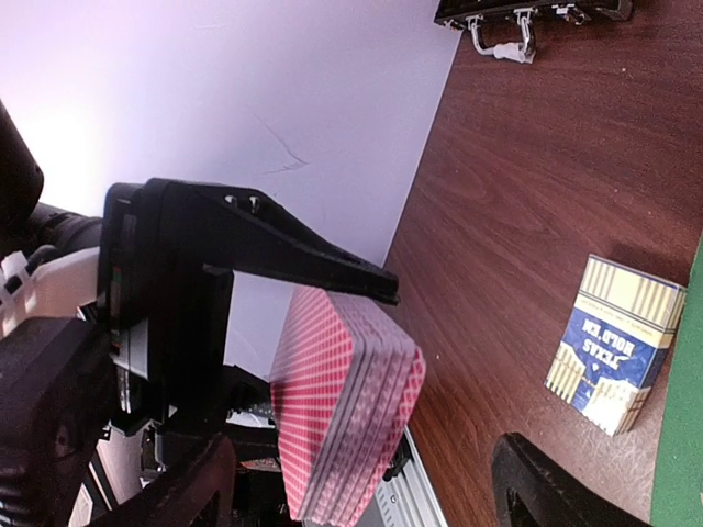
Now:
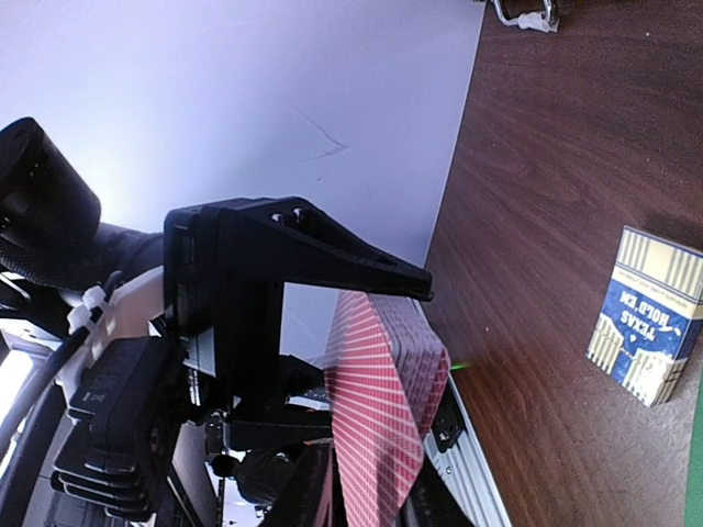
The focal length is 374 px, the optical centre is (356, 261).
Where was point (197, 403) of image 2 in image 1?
[127, 410]
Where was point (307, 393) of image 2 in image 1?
[251, 408]
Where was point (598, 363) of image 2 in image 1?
[557, 392]
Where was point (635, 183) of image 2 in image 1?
[601, 214]
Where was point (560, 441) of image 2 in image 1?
hidden
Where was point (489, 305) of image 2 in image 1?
[441, 333]
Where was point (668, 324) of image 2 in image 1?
[633, 353]
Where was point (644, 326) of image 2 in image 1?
[607, 355]
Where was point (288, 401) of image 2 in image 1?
[230, 417]
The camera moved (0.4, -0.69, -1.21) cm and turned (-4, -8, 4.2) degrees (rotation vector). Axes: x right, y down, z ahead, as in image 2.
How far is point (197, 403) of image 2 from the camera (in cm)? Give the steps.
Match in image 1: (127, 410)
Lens distortion: too large to triangulate
Estimated depth: about 15.4 cm
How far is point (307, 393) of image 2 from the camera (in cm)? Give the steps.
Match in image 1: (251, 408)
Lens distortion: too large to triangulate
Estimated depth: about 18.5 cm
